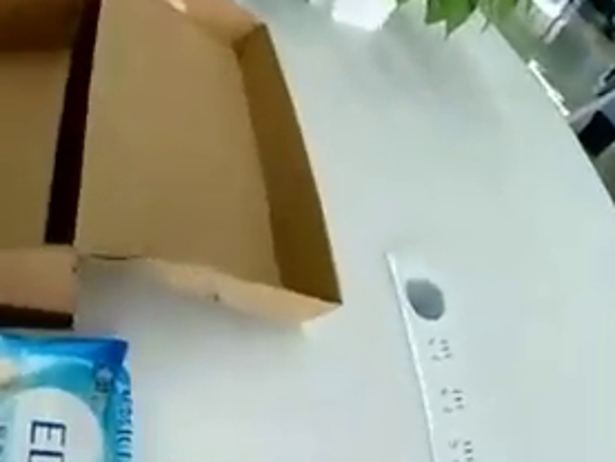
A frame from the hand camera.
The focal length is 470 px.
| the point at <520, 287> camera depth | 0.463 metres |
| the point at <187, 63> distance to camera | 0.352 metres |
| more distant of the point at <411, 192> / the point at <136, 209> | The point at <411, 192> |
